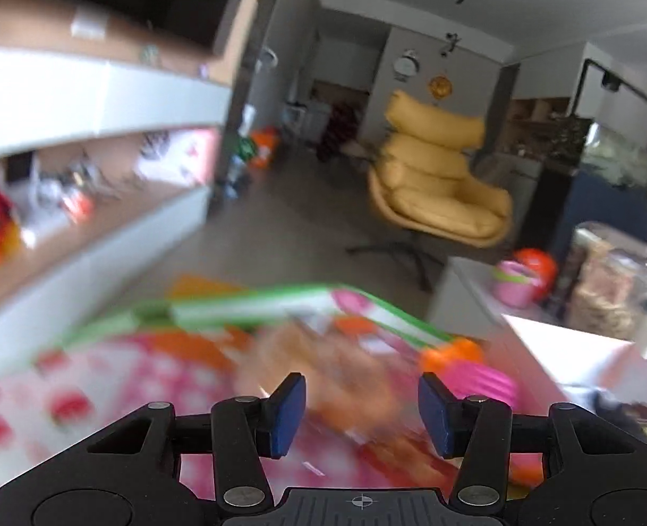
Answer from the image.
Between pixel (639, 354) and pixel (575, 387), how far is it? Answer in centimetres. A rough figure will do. 9 centimetres
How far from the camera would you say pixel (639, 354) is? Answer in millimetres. 330 millimetres
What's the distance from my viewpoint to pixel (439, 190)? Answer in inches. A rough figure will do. 86 inches
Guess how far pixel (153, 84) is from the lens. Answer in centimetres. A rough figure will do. 115 centimetres
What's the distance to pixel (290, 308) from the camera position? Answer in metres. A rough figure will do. 0.39 metres
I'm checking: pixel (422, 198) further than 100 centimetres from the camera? yes
